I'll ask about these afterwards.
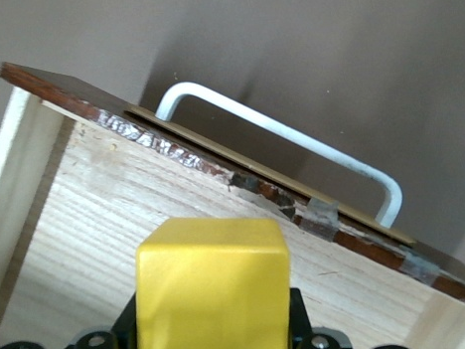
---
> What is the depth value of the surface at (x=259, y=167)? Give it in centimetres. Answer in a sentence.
That's 24.8 centimeters.
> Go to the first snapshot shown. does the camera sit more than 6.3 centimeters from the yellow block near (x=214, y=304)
yes
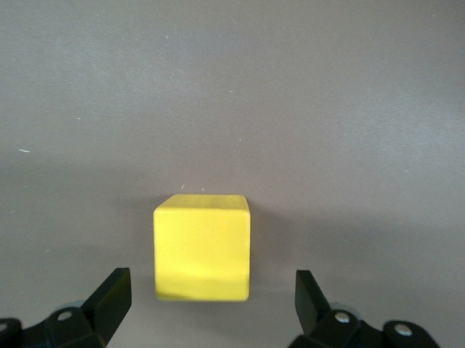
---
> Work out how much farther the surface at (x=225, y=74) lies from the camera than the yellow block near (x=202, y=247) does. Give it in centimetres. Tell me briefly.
3.9 centimeters behind.
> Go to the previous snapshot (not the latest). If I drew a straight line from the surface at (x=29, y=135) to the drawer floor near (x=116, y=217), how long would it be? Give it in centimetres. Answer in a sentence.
My estimate is 8.4 centimeters.
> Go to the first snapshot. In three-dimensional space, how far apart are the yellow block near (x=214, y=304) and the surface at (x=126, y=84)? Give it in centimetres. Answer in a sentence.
My estimate is 32.1 centimeters.
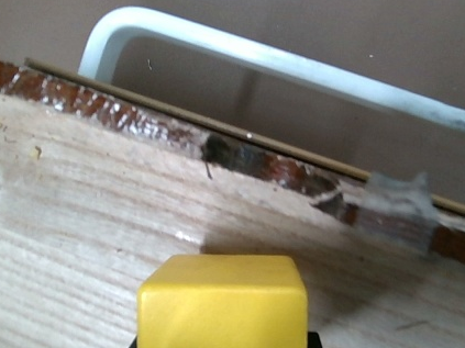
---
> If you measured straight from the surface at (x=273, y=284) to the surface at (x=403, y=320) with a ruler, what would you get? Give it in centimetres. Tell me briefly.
About 8.8 centimeters, straight-line.
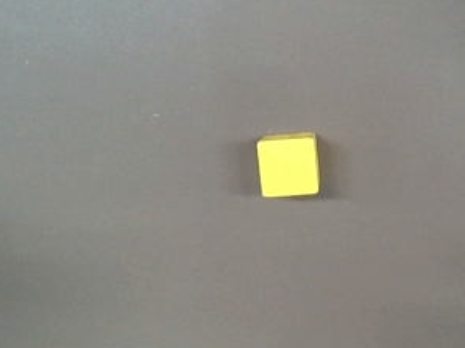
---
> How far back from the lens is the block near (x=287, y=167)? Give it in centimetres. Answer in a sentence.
It's 52.4 centimeters away.
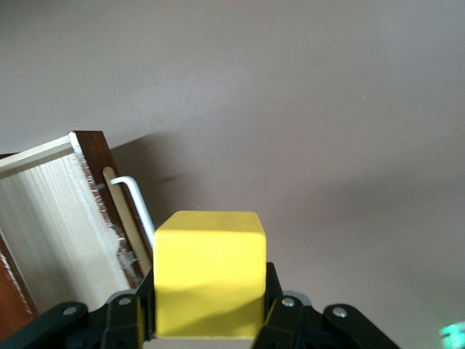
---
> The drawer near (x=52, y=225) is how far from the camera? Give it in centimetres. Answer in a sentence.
The drawer near (x=52, y=225) sits about 48.0 centimeters away.
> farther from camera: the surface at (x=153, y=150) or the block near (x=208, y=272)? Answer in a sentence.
The surface at (x=153, y=150) is further away.
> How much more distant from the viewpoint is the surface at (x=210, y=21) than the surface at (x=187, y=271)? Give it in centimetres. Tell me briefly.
By about 38.0 centimeters.
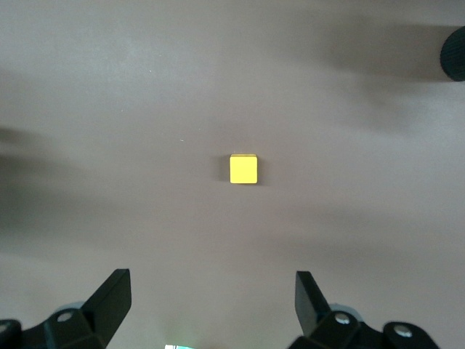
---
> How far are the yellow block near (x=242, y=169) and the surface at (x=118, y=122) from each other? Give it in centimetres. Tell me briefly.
Roughly 27.1 centimeters in a straight line.
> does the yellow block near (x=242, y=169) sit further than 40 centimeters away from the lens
yes
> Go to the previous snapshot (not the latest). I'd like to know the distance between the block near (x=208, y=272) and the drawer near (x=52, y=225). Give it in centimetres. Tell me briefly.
Around 46.6 centimeters.
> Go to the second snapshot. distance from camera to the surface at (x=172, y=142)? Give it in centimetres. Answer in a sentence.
I'd estimate 18.8 centimeters.
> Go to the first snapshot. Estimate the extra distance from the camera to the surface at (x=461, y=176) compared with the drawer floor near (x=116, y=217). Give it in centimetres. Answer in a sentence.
My estimate is 7.6 centimeters.
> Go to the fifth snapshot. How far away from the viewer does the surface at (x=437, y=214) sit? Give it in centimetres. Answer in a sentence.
It's 51.6 centimeters away.
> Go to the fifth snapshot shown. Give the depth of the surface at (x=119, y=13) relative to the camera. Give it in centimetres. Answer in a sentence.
I'd estimate 52.5 centimeters.
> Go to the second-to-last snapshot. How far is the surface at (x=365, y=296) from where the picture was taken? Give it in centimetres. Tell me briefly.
Looks like 56.2 centimeters.
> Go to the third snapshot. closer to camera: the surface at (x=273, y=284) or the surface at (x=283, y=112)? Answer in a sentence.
The surface at (x=273, y=284) is nearer.
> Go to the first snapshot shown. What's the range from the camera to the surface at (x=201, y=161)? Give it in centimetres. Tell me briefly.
Approximately 21.2 centimeters.
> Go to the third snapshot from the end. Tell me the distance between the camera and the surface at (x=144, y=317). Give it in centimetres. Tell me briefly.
62.3 centimeters.
